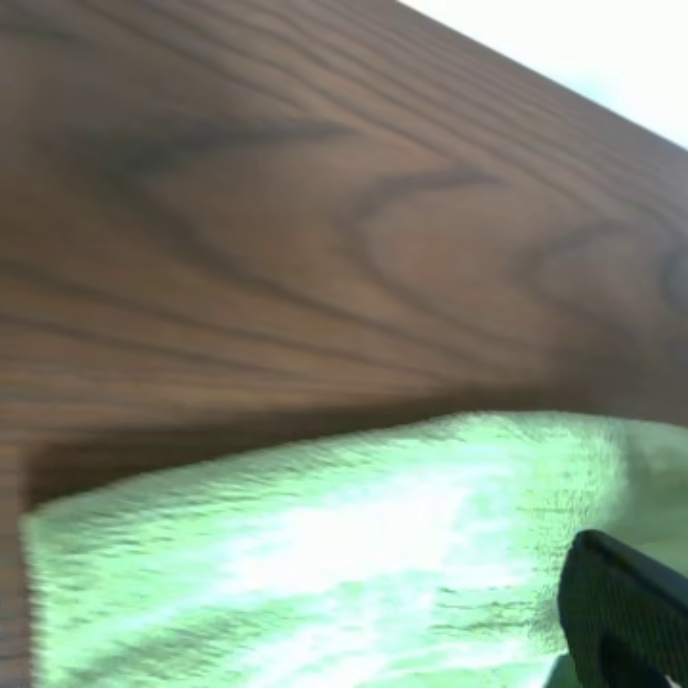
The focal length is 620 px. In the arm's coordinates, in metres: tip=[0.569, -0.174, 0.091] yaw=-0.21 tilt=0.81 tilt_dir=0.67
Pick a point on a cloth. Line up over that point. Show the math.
Cloth: pixel (341, 560)
Going straight down, the gripper lands at: (94, 508)
Gap right in the image: about 0.081 m
Gap up in the image: about -0.021 m
Image right, in the arm's axes = (cos(yaw), sin(yaw)) = (cos(-0.21), sin(-0.21)) = (0.978, -0.208)
Image up, in the arm's axes = (-sin(yaw), cos(yaw)) = (0.208, 0.978)
Move = gap right * image right + gap up * image up = 0.081 * (0.978, -0.208) + (-0.021) * (0.208, 0.978) = (0.075, -0.037) m
Target = tip + move = (0.569, -0.174) + (0.075, -0.037) = (0.644, -0.211) m
Distance to move = sqrt(0.075^2 + (-0.037)^2) = 0.084 m
Lined up before moving (within 0.02 m)? 0.084 >= 0.02, so no
